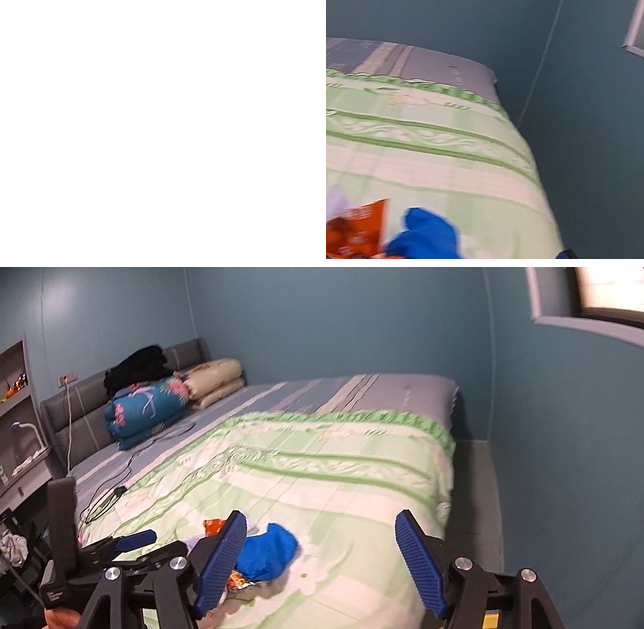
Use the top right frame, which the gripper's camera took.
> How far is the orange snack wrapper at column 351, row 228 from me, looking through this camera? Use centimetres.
roughly 19.1 cm
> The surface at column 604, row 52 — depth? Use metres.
roughly 1.026 m
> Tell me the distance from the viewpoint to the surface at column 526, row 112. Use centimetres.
roughly 177.7 cm
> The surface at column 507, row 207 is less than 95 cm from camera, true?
yes
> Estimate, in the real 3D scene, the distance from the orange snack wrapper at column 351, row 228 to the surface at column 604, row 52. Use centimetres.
roughly 111.1 cm
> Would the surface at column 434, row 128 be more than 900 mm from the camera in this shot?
no
